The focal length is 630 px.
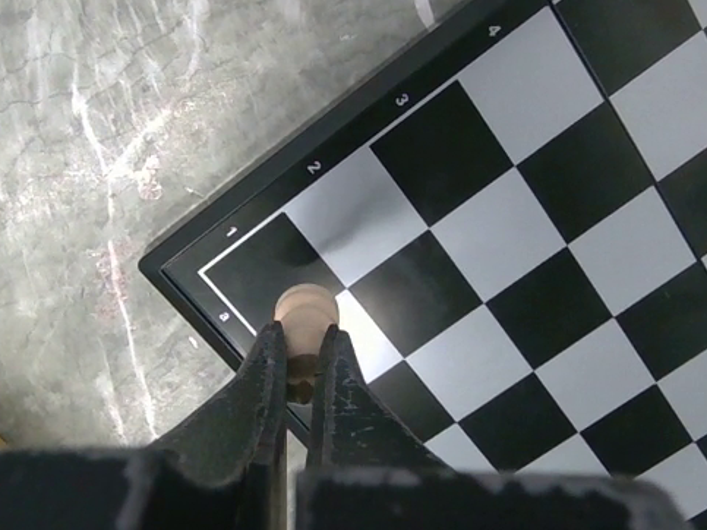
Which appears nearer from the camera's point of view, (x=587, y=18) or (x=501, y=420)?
(x=587, y=18)

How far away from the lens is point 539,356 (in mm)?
213

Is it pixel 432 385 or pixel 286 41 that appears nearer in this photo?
pixel 286 41

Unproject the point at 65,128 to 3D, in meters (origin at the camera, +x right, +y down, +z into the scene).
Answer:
(-0.088, -0.042, 0.191)

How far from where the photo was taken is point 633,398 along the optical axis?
221mm

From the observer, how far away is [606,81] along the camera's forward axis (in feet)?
0.605

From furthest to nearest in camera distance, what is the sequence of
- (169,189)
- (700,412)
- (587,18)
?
(700,412) > (169,189) > (587,18)

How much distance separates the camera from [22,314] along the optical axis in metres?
0.210

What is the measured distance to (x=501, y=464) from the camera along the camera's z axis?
226 millimetres

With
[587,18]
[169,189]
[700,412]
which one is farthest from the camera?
[700,412]

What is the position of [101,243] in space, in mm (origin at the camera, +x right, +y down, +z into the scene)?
(-82, -7, 204)

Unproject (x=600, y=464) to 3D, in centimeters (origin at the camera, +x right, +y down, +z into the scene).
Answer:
(9.0, 7.3, 23.0)

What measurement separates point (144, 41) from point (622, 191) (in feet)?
0.497

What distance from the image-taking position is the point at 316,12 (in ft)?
0.612

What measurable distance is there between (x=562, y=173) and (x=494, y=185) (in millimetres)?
21

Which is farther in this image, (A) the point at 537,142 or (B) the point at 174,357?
(B) the point at 174,357

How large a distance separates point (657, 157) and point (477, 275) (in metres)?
0.065

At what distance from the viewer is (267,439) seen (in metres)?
0.082

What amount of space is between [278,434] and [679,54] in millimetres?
165

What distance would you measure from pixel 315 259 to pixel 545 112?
0.081 meters

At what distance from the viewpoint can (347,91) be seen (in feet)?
0.639

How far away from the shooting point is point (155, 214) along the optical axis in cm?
20.3

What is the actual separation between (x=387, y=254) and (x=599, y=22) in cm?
8.9
